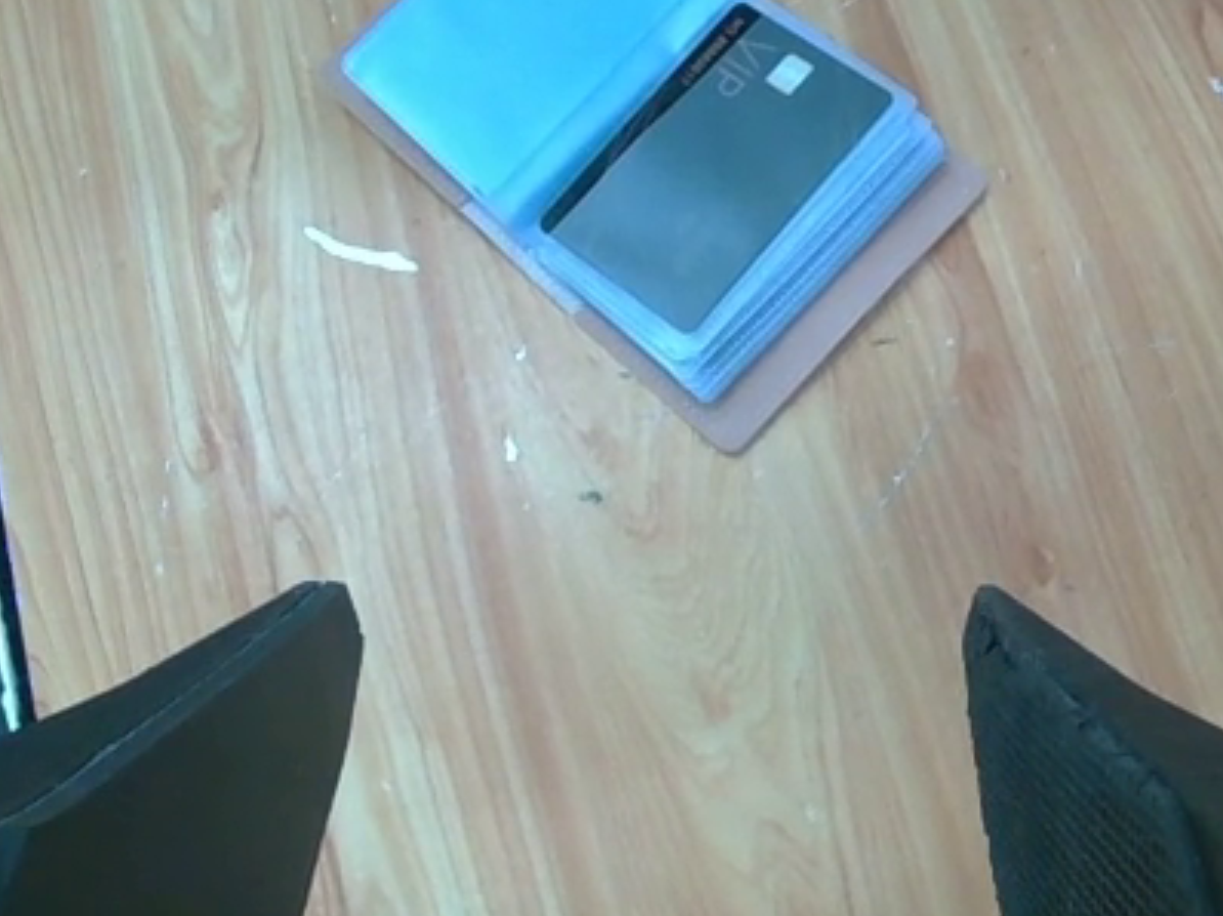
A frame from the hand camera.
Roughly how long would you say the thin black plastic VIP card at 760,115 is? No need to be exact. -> 3 inches
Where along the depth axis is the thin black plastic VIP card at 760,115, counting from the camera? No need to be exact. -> 14 inches
